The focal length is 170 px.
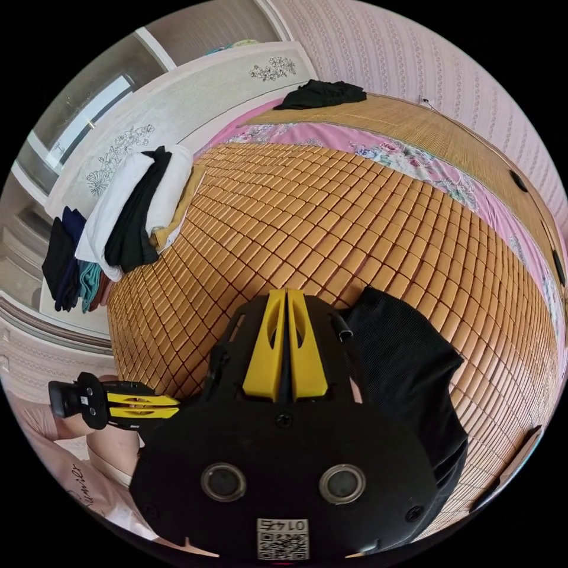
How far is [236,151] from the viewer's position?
0.47m

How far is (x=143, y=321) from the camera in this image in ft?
1.01

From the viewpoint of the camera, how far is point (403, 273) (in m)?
0.21

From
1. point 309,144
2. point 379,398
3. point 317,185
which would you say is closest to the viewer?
point 379,398

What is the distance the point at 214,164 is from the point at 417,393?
799mm

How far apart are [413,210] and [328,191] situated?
0.17 metres

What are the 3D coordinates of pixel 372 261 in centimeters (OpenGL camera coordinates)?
(13.1, 4.2, -22.6)

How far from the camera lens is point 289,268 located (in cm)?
25.5

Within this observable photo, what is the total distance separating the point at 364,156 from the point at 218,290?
0.46 meters

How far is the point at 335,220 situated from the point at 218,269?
0.743 ft

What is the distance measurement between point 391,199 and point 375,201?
0.04m

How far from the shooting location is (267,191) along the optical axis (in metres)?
0.33

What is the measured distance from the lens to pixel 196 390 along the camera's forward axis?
225 mm

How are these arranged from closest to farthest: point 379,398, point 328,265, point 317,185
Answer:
point 379,398 → point 328,265 → point 317,185

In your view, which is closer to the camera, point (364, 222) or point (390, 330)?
point (390, 330)

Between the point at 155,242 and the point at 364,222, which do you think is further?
the point at 155,242

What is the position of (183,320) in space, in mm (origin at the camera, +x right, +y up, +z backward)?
(-193, -58, -275)

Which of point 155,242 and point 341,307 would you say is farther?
point 155,242

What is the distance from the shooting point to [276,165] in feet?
1.18

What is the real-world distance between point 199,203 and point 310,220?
32.8 centimetres

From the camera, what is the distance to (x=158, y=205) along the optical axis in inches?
12.12

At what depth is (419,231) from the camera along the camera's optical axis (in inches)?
8.56

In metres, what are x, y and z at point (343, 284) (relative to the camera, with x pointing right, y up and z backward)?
(0.083, 0.007, -0.226)
